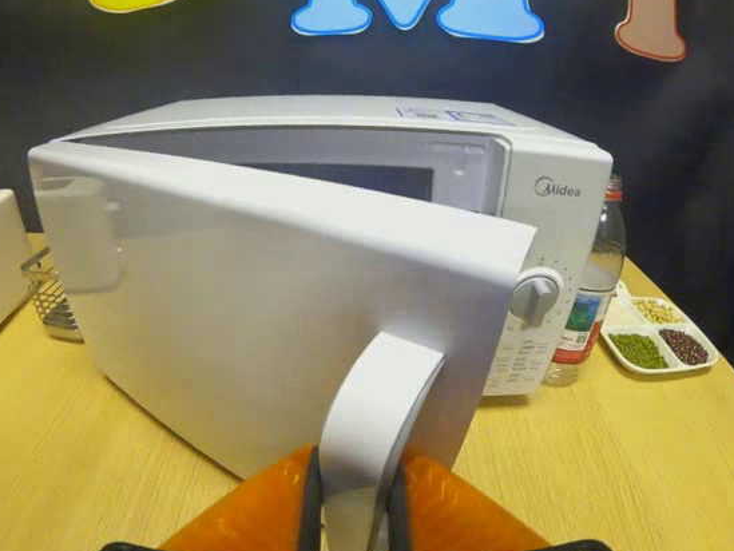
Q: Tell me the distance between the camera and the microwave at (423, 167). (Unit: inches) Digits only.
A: 9.8
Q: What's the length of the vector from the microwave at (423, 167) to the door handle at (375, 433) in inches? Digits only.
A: 7.3
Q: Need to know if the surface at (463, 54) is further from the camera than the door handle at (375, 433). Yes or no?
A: Yes.
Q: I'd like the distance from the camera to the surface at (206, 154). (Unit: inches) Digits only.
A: 9.8
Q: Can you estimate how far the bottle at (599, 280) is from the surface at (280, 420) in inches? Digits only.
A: 10.9
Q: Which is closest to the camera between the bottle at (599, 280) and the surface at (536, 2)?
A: bottle at (599, 280)
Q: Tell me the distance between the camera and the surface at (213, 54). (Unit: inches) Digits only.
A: 21.7
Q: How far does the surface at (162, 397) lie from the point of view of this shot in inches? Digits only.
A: 10.4
